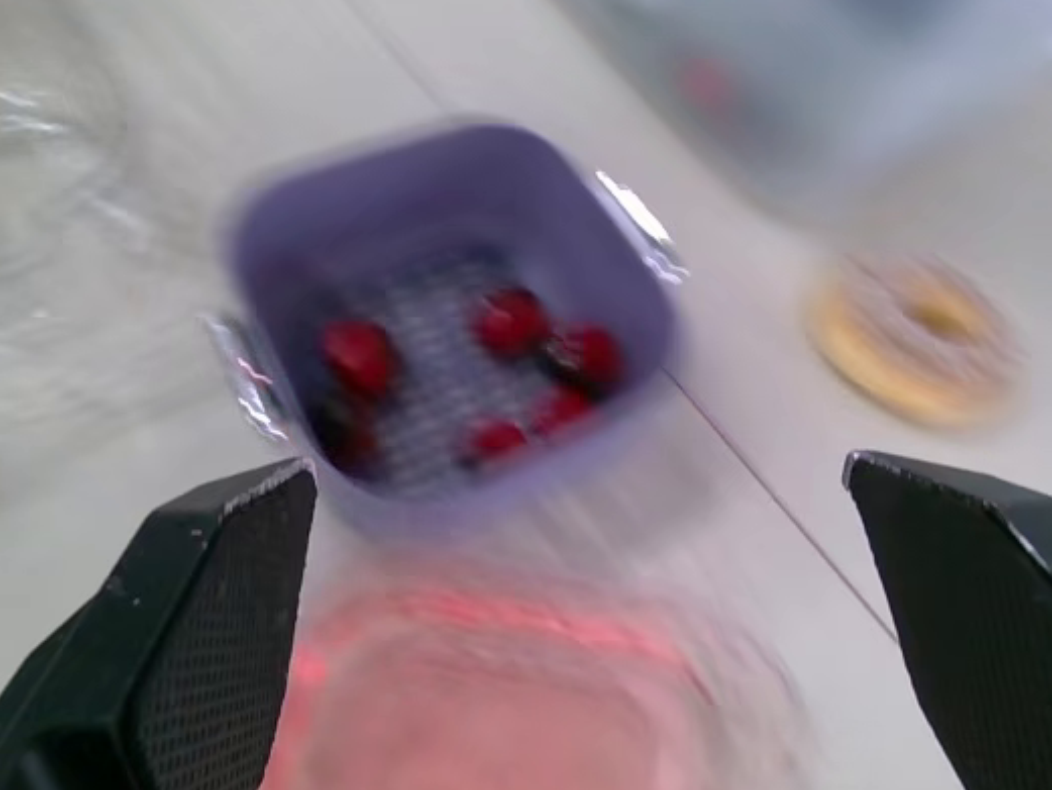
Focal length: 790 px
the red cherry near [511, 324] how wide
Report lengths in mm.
approximately 29 millimeters
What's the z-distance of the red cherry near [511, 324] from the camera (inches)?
approximately 12.8 inches
